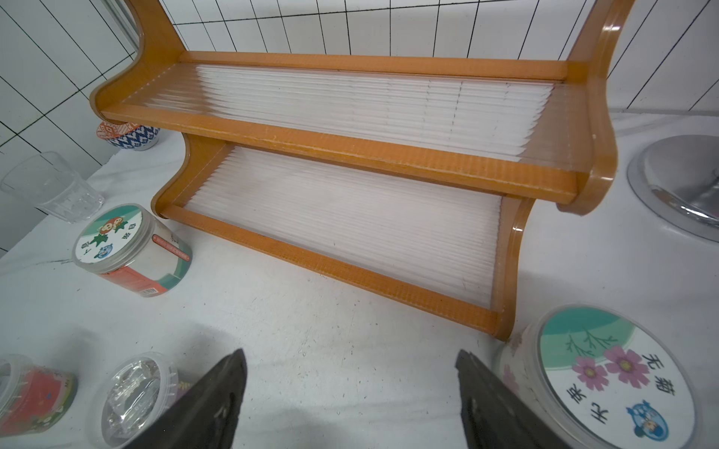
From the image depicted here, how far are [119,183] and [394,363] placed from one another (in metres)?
0.586

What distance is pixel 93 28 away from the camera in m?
0.539

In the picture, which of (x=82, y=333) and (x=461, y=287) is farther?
(x=82, y=333)

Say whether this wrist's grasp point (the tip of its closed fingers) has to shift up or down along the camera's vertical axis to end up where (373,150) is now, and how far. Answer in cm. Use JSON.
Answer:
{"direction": "up", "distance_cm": 10.4}

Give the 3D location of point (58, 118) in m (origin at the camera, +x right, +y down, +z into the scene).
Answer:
(-0.590, -0.201, 0.509)

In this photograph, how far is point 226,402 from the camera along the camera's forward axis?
0.082 m

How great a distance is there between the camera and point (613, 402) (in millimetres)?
148

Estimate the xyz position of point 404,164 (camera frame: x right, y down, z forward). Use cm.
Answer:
(4.0, -4.0, 18.2)

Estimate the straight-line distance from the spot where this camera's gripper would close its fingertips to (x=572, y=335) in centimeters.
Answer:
16.9

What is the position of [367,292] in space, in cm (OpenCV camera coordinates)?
(2.2, 7.5, 29.7)

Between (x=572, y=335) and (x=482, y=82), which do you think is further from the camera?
(x=482, y=82)

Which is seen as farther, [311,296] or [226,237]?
[226,237]

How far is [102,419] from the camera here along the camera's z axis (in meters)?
0.214

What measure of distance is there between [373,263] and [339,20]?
41.7cm

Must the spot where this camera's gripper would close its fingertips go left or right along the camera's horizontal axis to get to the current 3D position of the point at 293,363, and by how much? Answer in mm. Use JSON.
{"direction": "left", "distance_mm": 60}

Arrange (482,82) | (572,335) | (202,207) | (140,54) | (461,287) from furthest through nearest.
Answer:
1. (202,207)
2. (140,54)
3. (461,287)
4. (482,82)
5. (572,335)

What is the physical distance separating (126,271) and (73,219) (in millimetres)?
277

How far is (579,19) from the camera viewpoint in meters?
0.359

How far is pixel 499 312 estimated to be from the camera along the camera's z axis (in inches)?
9.42

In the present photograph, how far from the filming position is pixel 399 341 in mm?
263

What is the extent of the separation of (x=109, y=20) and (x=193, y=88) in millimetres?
502

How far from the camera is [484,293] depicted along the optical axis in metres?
0.276

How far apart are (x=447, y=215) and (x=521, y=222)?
0.311 ft

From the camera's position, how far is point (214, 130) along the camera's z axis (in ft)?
0.797

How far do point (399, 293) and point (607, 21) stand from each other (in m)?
0.246

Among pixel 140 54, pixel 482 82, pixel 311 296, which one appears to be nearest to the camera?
pixel 482 82

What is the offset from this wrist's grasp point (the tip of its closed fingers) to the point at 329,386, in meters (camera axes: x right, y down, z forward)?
(-0.020, 0.099, 0.154)
